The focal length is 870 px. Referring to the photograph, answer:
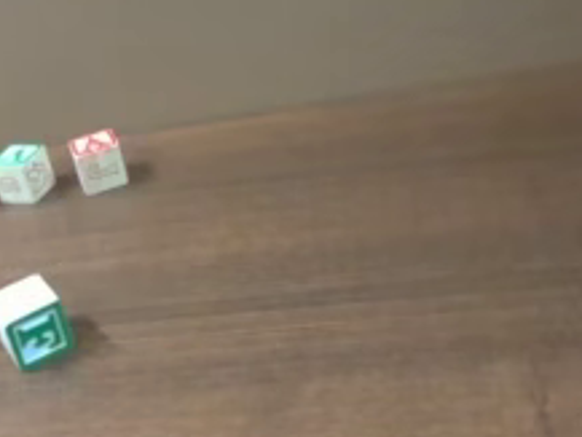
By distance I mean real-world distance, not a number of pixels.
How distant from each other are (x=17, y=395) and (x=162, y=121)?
0.284 m

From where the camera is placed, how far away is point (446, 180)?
20.21 inches

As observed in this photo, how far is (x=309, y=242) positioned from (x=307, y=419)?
132mm

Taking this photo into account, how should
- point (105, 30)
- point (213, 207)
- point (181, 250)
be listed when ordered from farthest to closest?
1. point (105, 30)
2. point (213, 207)
3. point (181, 250)

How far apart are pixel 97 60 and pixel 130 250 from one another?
17.9 centimetres

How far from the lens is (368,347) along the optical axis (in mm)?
399

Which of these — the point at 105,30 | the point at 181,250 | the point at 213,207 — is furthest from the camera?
the point at 105,30

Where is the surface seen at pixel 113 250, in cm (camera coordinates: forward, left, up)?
(50.2, 10.4, -1.9)

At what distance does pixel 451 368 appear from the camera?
0.381 metres

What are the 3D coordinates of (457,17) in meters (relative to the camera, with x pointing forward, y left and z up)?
(0.602, -0.112, 0.138)

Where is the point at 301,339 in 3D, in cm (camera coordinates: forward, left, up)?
(41.0, -0.3, -5.5)

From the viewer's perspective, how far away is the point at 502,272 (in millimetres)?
434

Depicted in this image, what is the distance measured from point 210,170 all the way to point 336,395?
9.03 inches

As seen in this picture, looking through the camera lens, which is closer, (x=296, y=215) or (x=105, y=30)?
(x=296, y=215)

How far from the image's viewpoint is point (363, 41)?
610 millimetres

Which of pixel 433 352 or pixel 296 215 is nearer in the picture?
pixel 433 352

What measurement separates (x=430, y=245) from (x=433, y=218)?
2.6 centimetres

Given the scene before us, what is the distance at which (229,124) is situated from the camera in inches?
24.62

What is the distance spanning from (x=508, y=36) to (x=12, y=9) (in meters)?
0.346

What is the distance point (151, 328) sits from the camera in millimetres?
434

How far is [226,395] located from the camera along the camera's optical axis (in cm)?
38.5

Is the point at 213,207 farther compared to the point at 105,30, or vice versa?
the point at 105,30

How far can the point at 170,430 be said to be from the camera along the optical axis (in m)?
0.371
